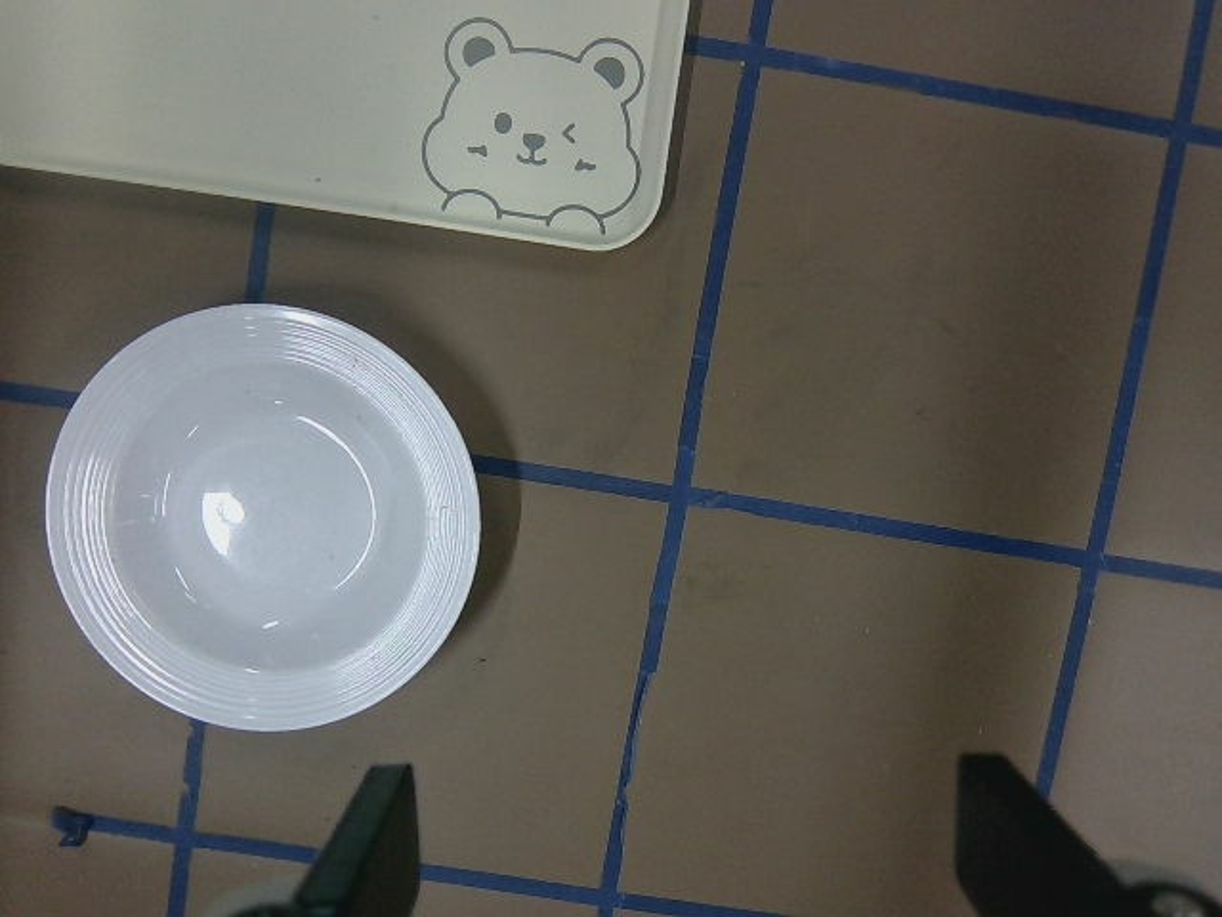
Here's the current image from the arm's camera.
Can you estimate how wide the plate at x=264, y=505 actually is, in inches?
The span of the plate at x=264, y=505 from edge to edge is 8.7 in.

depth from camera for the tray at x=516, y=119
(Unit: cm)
The distance between the lens and the tray at x=516, y=119 is 47.0 cm.

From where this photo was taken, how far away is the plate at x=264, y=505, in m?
The plate at x=264, y=505 appears at a camera distance of 0.482 m.

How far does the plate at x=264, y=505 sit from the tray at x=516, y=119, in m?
The straight-line distance between the tray at x=516, y=119 and the plate at x=264, y=505 is 0.247 m.

